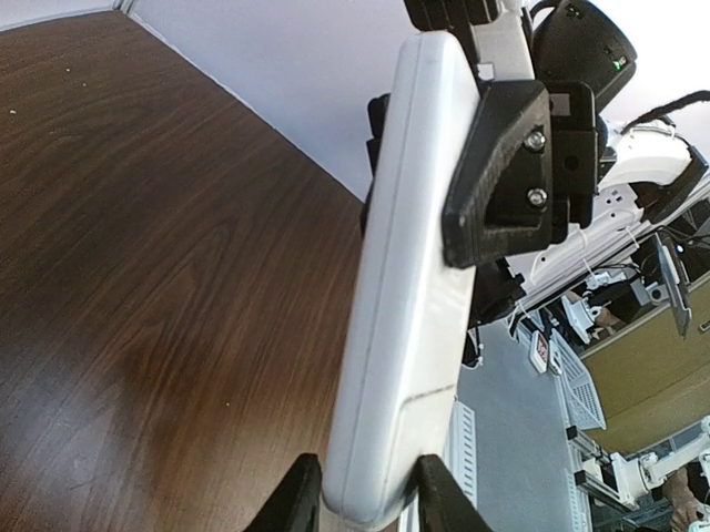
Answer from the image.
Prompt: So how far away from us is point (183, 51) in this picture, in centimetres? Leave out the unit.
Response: 52.2

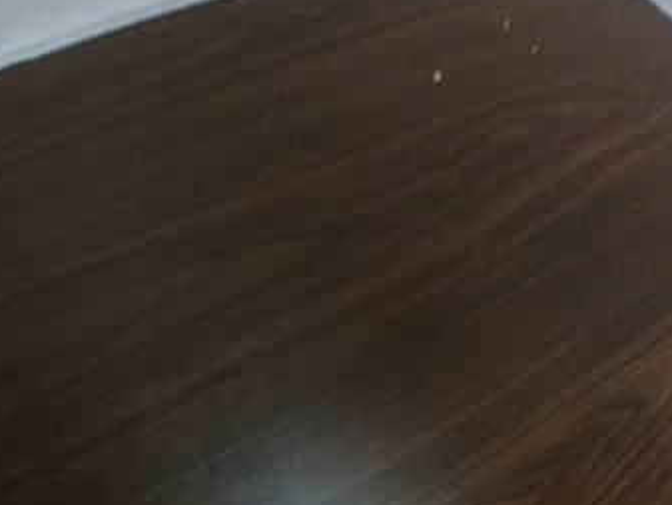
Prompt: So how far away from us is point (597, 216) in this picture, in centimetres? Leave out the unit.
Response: 43.1

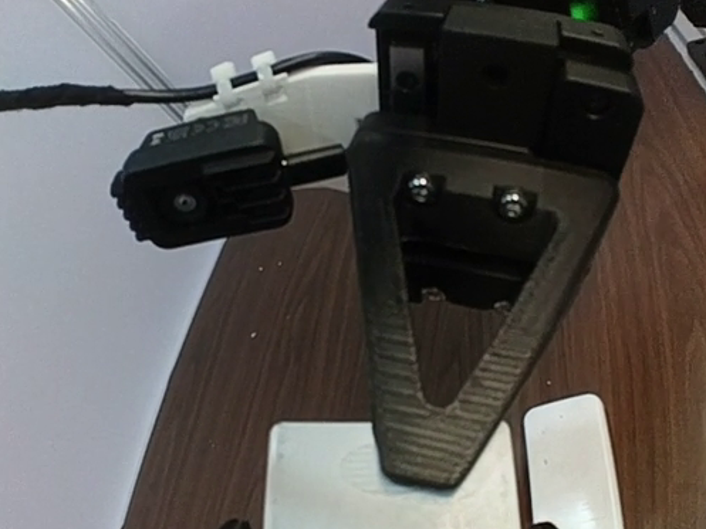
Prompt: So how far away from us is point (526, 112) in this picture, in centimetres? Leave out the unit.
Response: 10.4

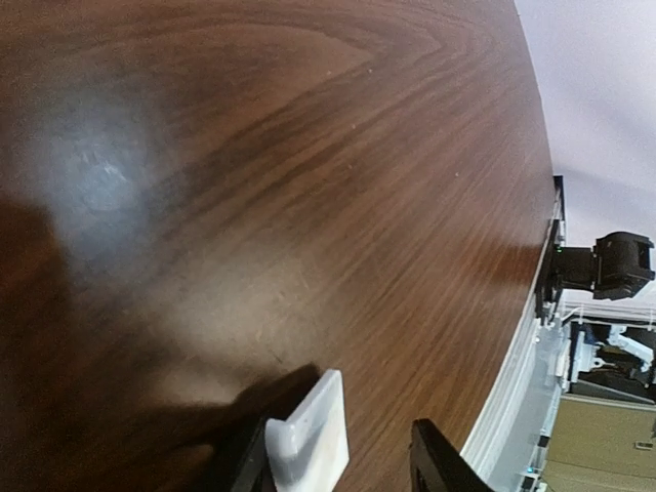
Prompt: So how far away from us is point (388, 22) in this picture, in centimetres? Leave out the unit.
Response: 13.8

